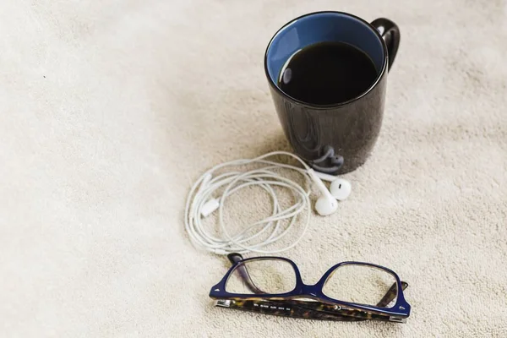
the coiled white cable at (256, 227) width estimate - 0.095 meters
the black ceramic mug at (337, 120) width estimate - 0.079 meters
the coiled white cable at (256, 227) ↔ the white earbud at (325, 198) distance - 0.056 meters
true-size winner the eyeglasses at (313, 299) vs the white earbud at (325, 198) - the eyeglasses
the black ceramic mug at (337, 120) real-world length - 0.112 meters
point-to-point distance the eyeglasses at (313, 299)–the black ceramic mug at (337, 120) - 0.124 meters
the black ceramic mug at (337, 120) distance to camera - 0.550 meters
